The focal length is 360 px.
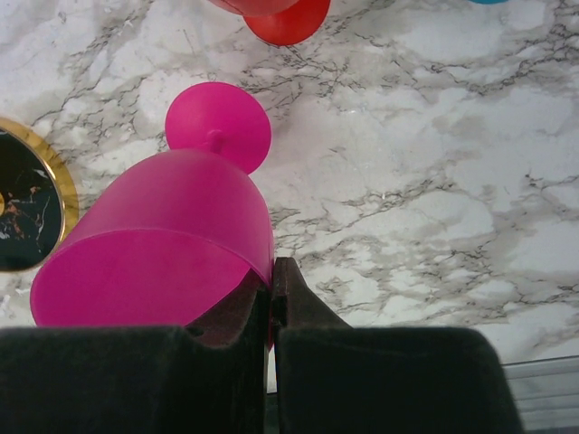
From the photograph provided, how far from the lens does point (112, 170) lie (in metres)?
0.338

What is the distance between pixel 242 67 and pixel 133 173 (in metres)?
0.200

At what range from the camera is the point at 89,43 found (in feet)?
0.999

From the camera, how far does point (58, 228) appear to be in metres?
0.337

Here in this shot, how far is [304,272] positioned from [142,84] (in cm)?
22.9

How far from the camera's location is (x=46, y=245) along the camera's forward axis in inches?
13.56

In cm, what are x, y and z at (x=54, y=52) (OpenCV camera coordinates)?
(-20.8, -14.6, 30.9)

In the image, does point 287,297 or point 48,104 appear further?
point 48,104

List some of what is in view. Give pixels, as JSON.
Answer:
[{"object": "pink wine glass", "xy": [153, 245]}]

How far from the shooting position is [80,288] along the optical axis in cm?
14.2

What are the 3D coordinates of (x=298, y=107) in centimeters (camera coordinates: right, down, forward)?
(0.6, -9.6, 30.8)

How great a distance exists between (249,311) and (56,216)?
0.326m

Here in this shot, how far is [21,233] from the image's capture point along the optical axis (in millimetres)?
343

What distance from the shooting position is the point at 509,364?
14.59 inches

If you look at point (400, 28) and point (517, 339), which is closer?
point (400, 28)

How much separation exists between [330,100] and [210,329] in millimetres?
266

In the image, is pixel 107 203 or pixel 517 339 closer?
pixel 107 203

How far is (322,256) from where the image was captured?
349 millimetres
